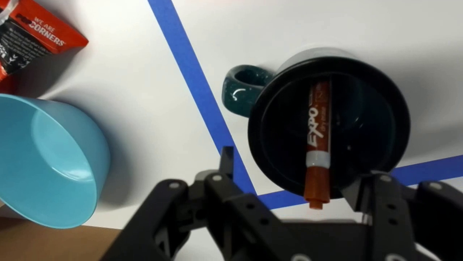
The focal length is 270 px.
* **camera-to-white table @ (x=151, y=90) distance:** 29.9 centimeters.
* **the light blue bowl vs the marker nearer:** The marker.
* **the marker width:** 1.6 centimeters.
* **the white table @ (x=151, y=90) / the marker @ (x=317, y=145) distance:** 19.4 centimeters.
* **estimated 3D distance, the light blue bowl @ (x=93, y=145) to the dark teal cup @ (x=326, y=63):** 26.1 centimeters.
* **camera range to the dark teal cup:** 16.2 centimeters.
